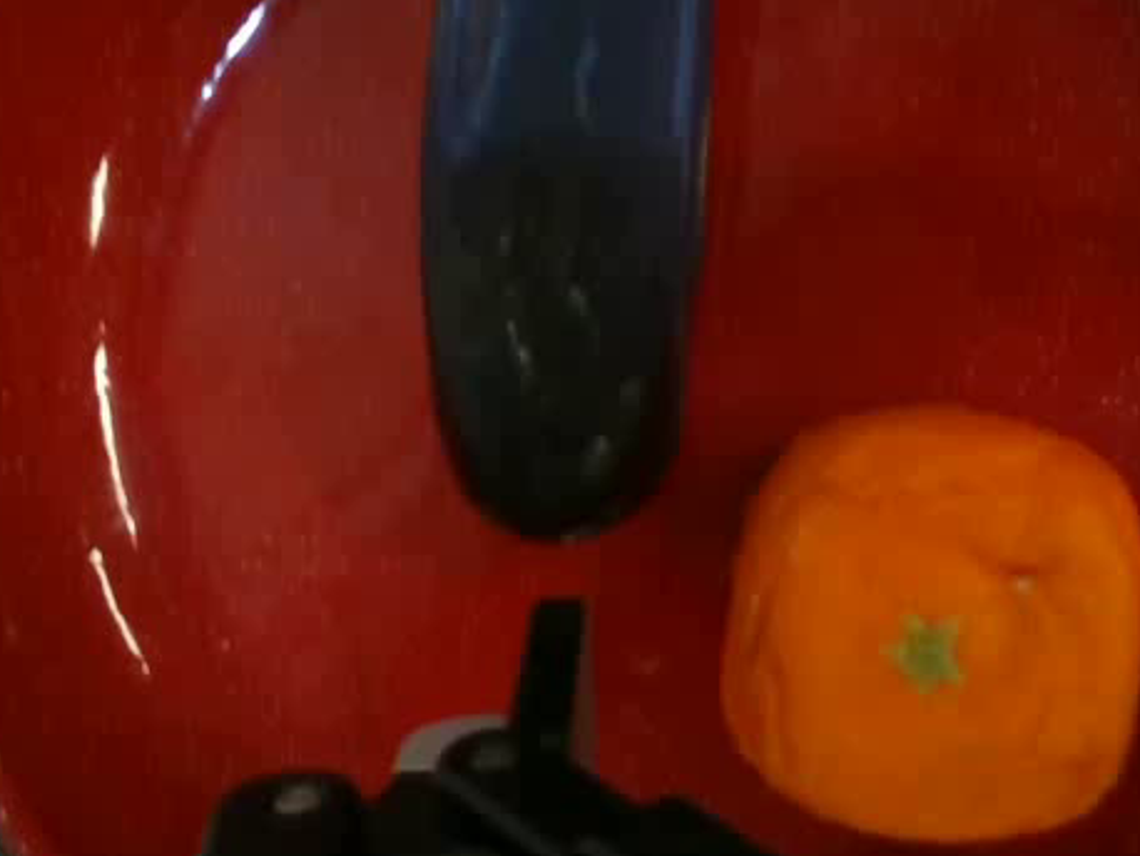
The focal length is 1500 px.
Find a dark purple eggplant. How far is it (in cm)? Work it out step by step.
Position in the image: (566, 153)
Endpoints: (425, 149), (706, 163)
Size in the image = √((706 - 425)² + (163 - 149)²) = 281 px
True size ≈ 3.8 cm
Distance from the camera = focal length × true size / size in the image = 1500 × 3.8 / 281 = 20.3 cm
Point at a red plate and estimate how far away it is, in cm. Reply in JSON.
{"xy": [70, 404], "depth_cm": 25.1}
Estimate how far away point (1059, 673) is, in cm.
18.8
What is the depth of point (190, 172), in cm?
25.5
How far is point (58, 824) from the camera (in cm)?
22.5
